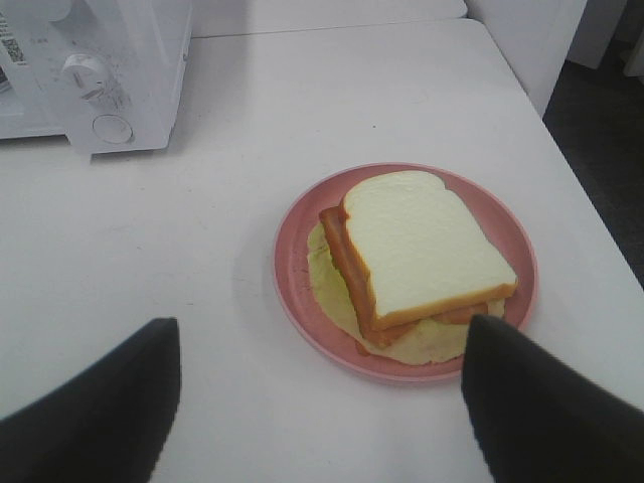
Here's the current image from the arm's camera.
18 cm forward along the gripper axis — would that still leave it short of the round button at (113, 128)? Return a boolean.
true
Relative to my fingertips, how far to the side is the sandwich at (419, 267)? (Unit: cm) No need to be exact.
right: 8
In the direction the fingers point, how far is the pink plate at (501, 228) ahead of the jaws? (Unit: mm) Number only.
288
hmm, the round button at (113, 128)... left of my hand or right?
left
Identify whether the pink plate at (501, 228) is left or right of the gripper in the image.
right
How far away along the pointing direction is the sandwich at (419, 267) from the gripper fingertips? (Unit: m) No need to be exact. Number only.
0.23
